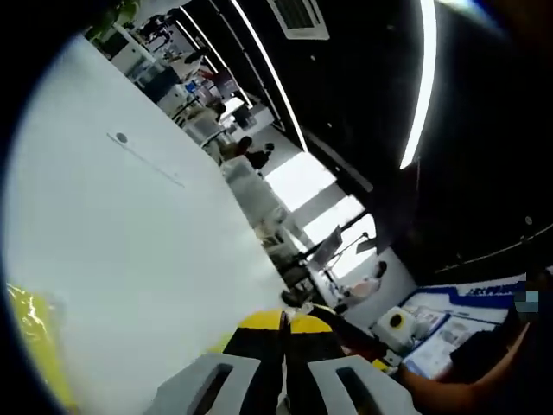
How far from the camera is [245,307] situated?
36.8cm

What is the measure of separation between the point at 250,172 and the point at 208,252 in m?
0.83

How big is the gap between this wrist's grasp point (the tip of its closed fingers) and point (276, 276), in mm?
621

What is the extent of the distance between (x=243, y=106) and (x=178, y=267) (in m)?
3.53

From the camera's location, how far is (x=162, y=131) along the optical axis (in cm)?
51.3

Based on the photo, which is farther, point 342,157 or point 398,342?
point 342,157

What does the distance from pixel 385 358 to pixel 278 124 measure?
691.0 cm

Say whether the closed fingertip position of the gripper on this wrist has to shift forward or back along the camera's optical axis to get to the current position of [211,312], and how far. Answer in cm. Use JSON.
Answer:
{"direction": "forward", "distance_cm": 13.8}

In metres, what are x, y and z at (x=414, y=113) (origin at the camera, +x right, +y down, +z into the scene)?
(1.248, -1.089, 1.195)

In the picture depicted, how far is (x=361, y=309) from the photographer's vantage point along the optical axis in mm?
3696

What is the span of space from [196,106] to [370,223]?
439.1 centimetres

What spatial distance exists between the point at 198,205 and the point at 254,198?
606 mm

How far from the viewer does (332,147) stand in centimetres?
428.9

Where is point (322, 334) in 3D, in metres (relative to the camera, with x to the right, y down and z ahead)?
(0.017, 0.051, 0.074)

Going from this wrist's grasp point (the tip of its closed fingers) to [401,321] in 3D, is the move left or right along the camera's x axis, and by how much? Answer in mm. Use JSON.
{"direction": "right", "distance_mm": 185}

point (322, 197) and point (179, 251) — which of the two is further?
point (322, 197)

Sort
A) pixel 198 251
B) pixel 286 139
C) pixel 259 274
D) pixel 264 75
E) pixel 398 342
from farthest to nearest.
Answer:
1. pixel 286 139
2. pixel 264 75
3. pixel 259 274
4. pixel 198 251
5. pixel 398 342

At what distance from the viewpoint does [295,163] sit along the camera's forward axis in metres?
5.53

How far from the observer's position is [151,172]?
1.101 feet

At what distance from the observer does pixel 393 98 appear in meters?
1.64

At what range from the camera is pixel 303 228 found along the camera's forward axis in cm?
492.8

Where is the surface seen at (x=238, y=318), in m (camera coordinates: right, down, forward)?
(-0.092, 0.181, 0.318)

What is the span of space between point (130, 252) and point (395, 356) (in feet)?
1.35

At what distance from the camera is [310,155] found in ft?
18.06

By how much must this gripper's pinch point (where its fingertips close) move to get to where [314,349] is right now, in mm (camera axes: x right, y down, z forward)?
(14, 0, -62)

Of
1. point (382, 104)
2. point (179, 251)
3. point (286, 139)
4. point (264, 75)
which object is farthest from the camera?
point (286, 139)

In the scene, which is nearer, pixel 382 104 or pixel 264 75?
pixel 382 104
